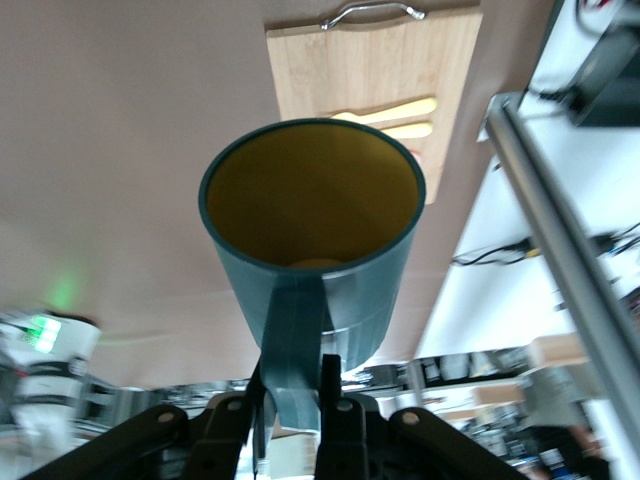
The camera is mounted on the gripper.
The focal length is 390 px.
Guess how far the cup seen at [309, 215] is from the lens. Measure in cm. 20.2 centimetres
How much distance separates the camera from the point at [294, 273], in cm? 12.2 centimetres
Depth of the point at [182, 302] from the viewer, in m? 0.968 metres
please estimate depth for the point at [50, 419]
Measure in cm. 86.9 centimetres
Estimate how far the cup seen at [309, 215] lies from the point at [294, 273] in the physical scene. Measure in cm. 8.4 centimetres
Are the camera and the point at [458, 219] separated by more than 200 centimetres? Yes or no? No
